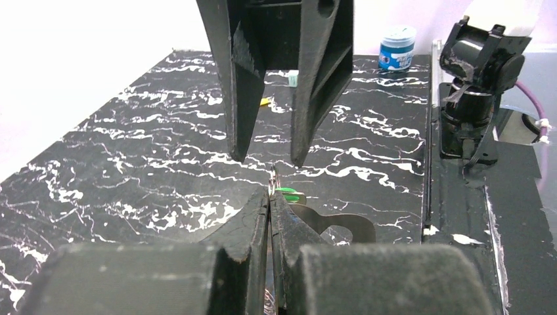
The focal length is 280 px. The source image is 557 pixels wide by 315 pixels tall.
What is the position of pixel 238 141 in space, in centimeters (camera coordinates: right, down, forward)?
(-2.0, -1.1, 15.9)

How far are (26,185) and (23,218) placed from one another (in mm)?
89

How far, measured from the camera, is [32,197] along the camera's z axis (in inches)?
18.79

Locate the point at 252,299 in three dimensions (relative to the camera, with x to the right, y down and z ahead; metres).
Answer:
(-0.004, 0.030, 0.061)

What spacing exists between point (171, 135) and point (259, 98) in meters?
0.405

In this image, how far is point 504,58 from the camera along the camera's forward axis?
34.9cm

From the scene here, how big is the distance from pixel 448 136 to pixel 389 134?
0.278ft

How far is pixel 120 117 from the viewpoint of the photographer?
0.624 metres

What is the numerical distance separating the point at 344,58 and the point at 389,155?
0.954 ft

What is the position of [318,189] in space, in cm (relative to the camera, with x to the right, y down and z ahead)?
(6.4, 4.2, 39.9)

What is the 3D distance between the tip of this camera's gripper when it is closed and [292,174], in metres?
0.278

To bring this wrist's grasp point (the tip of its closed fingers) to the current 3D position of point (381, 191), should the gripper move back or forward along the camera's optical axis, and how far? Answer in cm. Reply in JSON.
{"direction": "forward", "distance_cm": 23.1}

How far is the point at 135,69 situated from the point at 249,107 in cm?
72.6

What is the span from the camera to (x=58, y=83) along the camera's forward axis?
59.3 centimetres

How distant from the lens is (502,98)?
480mm

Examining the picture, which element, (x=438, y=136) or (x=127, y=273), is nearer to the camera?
(x=127, y=273)

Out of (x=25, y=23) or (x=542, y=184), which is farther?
(x=25, y=23)

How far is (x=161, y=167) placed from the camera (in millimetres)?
484

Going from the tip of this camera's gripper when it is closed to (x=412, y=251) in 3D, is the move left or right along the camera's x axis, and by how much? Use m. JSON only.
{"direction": "right", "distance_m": 0.018}

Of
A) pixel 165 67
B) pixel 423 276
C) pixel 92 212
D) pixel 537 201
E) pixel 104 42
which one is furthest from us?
pixel 165 67

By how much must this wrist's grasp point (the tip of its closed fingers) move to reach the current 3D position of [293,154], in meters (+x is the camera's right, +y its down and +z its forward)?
(0.013, -0.021, 0.002)

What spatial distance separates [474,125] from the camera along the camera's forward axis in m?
0.426

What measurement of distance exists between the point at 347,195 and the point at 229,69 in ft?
0.923

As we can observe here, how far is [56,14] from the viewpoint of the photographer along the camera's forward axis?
567 mm

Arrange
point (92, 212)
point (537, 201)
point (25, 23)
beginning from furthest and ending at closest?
point (25, 23), point (92, 212), point (537, 201)

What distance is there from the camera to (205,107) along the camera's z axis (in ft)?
1.971

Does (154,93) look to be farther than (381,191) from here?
Yes
